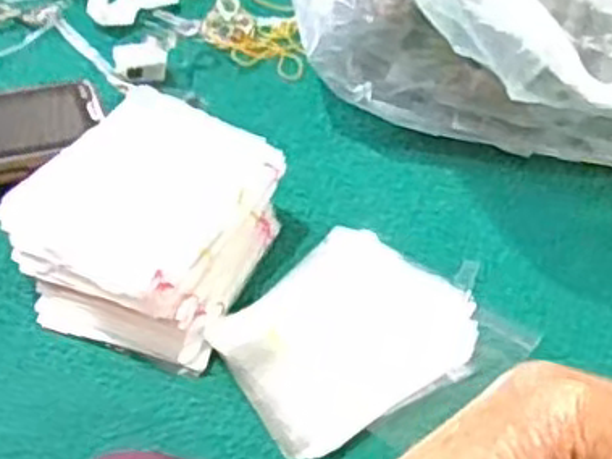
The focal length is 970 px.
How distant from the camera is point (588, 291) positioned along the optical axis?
1.479 feet

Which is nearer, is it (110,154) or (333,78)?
(110,154)

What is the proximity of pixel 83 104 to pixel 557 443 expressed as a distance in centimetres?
32.6

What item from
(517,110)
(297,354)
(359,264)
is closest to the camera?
(297,354)

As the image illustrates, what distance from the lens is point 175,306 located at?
1.305 ft

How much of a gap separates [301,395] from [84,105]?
19.8 cm

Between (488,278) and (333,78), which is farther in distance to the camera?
(333,78)

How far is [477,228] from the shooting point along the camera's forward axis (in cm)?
47.8

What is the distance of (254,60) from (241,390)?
230mm

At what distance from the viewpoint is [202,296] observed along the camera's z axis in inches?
15.93

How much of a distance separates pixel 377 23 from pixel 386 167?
7.4cm

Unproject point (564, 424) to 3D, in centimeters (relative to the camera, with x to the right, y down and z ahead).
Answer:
(6.4, 4.8, 24.4)

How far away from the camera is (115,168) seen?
427 mm

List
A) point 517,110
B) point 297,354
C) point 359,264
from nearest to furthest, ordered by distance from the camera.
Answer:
point 297,354, point 359,264, point 517,110

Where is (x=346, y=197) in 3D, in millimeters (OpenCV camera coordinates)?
(20, -16, 486)

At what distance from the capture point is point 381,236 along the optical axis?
0.466 meters

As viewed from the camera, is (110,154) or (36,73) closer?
(110,154)

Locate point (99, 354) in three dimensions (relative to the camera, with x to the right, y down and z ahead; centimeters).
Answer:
(-8.6, 5.2, 40.3)

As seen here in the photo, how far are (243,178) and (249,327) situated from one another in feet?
0.225

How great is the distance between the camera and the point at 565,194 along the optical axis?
501 millimetres

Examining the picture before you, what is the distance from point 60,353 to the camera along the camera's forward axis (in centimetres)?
40.3

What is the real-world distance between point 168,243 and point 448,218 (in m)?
0.146

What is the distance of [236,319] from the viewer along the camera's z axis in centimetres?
41.4
